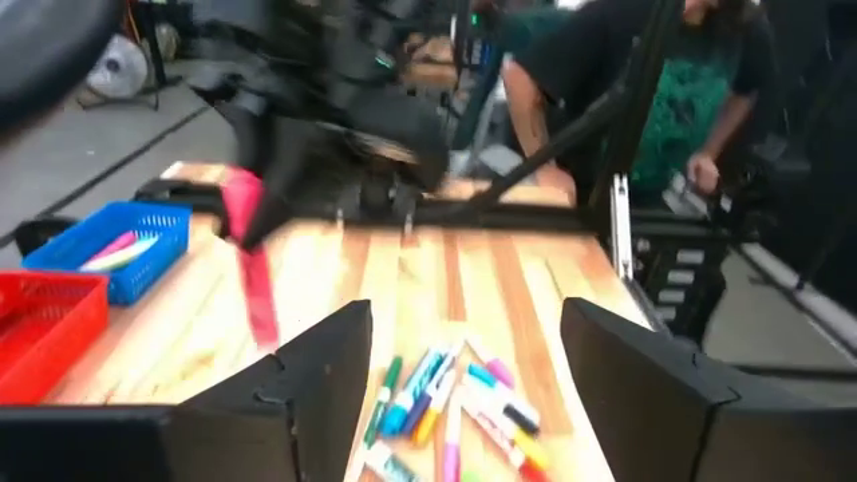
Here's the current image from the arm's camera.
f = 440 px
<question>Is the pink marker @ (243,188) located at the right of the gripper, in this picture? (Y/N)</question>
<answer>N.</answer>
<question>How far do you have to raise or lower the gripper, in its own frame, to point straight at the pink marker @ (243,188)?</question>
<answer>Up 0.3cm.</answer>
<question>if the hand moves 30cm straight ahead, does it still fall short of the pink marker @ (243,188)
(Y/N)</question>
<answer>N.</answer>
